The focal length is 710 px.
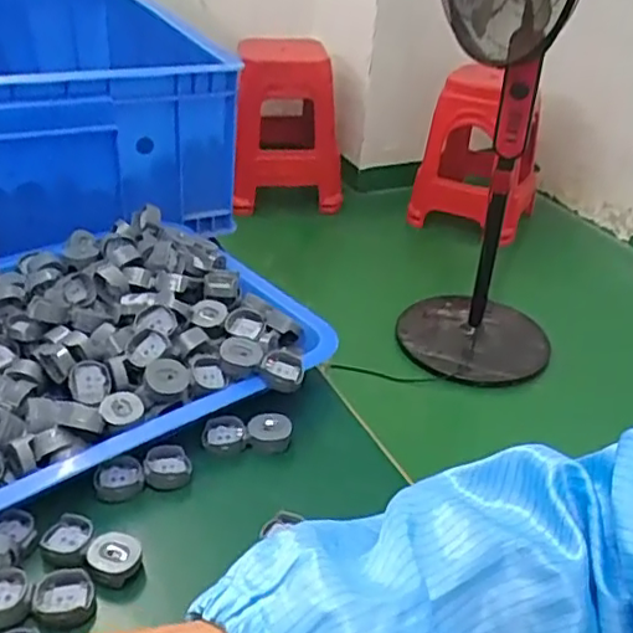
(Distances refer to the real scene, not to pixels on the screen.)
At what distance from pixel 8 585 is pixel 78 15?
0.815 meters

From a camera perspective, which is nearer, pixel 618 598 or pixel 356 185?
pixel 618 598

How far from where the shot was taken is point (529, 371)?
1701 mm

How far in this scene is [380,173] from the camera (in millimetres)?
2476

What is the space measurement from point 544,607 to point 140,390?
26.5cm

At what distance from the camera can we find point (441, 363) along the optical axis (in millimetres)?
1727

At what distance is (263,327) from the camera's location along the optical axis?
1.673 ft

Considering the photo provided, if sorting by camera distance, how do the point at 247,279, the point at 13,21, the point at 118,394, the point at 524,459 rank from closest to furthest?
the point at 524,459 → the point at 118,394 → the point at 247,279 → the point at 13,21

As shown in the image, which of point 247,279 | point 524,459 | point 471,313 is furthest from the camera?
point 471,313

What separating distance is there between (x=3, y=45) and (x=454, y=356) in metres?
1.180

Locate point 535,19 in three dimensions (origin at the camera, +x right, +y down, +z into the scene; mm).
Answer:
(380, -516, 1242)

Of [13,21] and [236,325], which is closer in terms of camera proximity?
[236,325]

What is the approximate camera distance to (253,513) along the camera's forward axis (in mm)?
450

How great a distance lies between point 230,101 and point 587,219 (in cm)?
210.6

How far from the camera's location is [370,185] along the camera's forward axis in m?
2.537

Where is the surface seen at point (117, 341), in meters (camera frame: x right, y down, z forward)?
(-0.134, 0.017, 0.474)

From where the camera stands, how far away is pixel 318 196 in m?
2.409

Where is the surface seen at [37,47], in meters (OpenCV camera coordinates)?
(-0.374, -0.360, 0.948)

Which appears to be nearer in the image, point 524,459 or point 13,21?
point 524,459

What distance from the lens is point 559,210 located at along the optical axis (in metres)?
2.480

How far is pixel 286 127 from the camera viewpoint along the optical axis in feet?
8.476

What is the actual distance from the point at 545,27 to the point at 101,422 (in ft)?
3.860

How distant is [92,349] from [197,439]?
9.2cm
